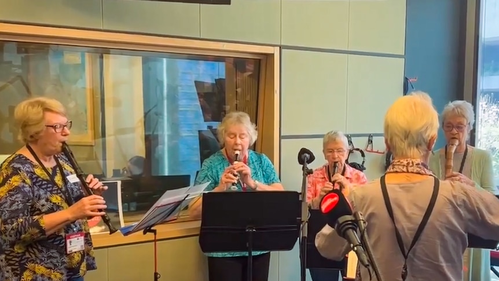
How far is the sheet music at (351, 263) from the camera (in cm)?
218.0
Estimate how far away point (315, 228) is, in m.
2.846
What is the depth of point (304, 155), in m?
2.797
